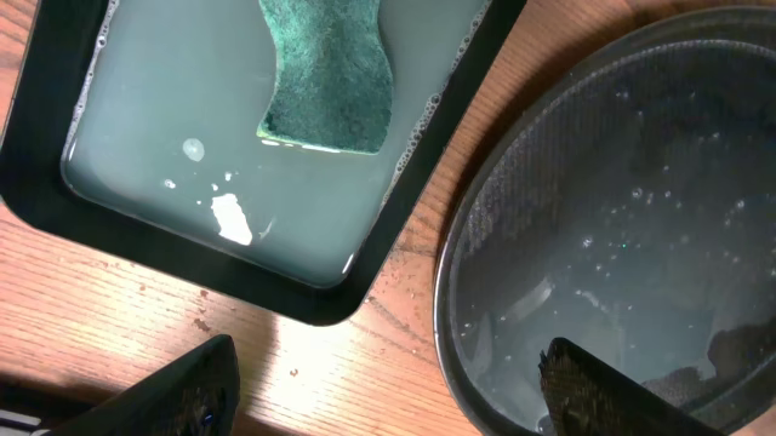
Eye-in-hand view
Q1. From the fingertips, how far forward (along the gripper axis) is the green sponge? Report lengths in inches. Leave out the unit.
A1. 5.3

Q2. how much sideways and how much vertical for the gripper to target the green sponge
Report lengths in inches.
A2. left: 1.2 and up: 1.4

